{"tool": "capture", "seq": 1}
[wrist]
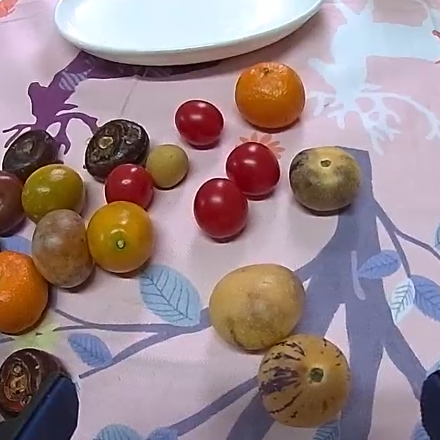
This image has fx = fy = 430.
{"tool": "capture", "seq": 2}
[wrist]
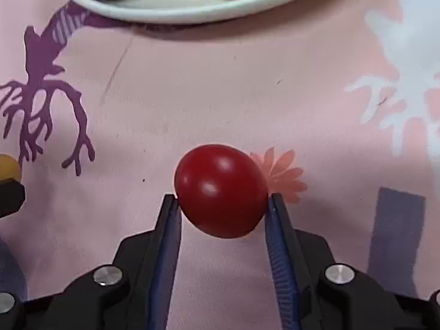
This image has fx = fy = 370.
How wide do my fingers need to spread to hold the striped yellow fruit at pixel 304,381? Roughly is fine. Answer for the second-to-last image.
4 centimetres
